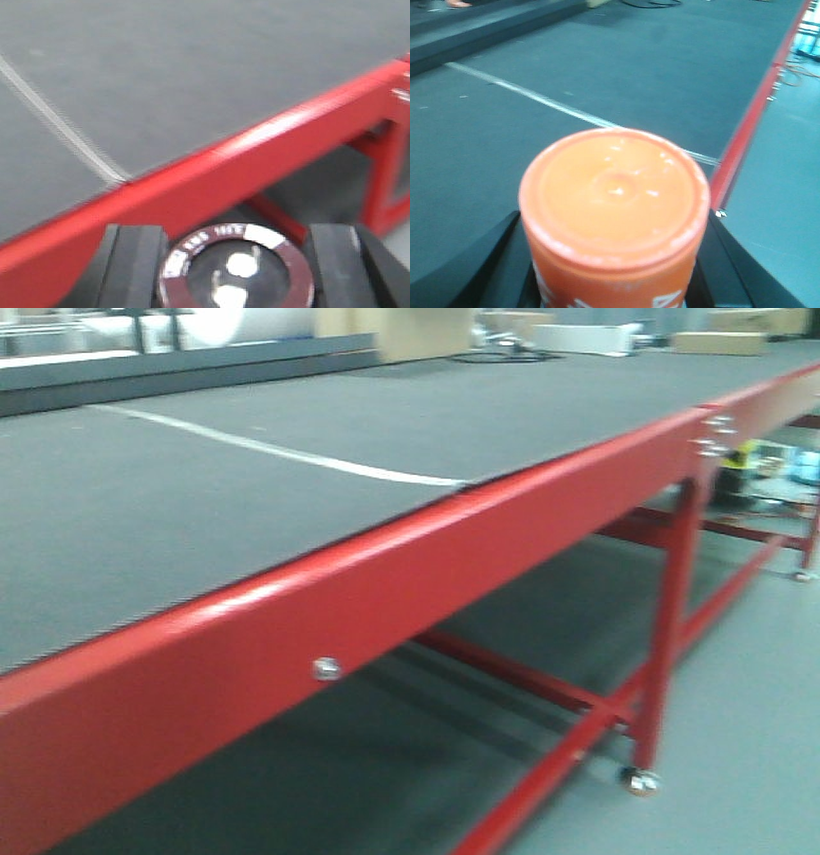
Note to self: check how much farther the spot at [94, 2] is from the camera than the spot at [76, 265]. (in inches) about 22.0 inches
Note to self: check how much farther the spot at [117, 14] is from the camera than the spot at [130, 57]. (in inches) about 6.6 inches
Note to self: check how much farther the spot at [8, 31] is from the camera than the spot at [138, 292]. (in inches) about 37.7 inches
Note to self: check how much farther the spot at [91, 182] is from the camera than the cylindrical capacitor at pixel [270, 301]. (in inches) about 22.1 inches
Now find how far the cylindrical capacitor at pixel [270, 301] is from the spot at [91, 182]. (in inches) about 22.9 inches
Measure the straight-line distance from the spot at [8, 31] to the spot at [130, 57]. (in inches) about 11.2 inches
